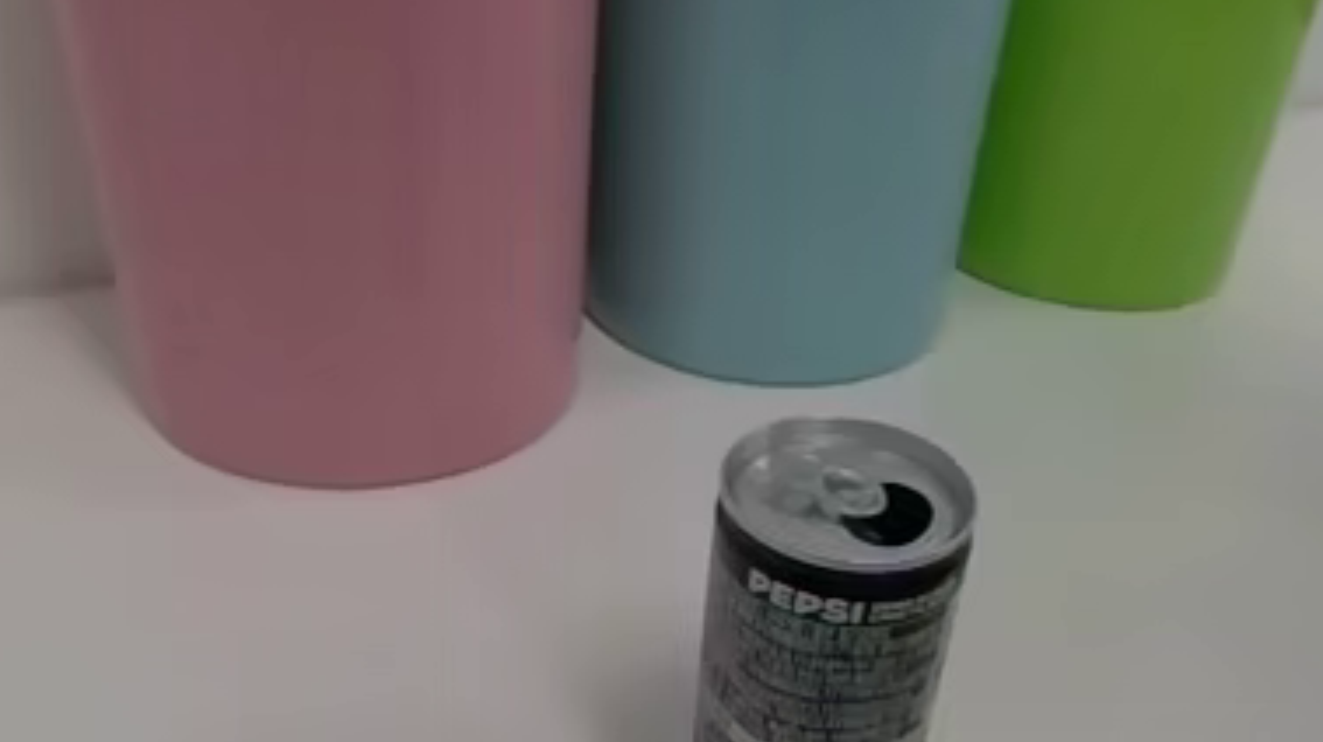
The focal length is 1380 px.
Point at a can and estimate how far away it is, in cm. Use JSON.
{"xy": [831, 596], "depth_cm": 26.3}
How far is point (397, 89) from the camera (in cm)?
36.5
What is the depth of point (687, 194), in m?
0.473
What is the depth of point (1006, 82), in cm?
54.5
